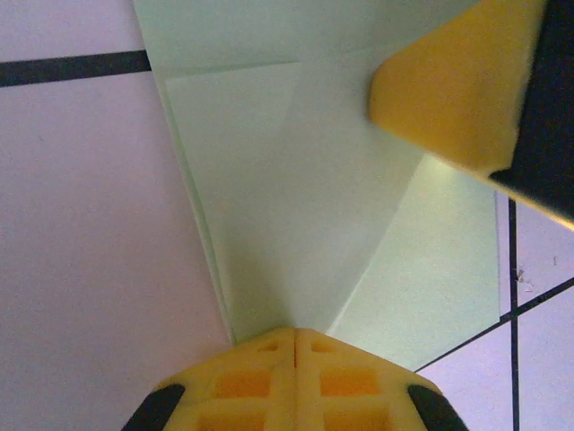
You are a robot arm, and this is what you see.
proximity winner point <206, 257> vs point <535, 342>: Point <206, 257>
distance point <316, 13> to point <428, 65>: 2.9 cm
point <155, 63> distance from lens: 7.0 cm
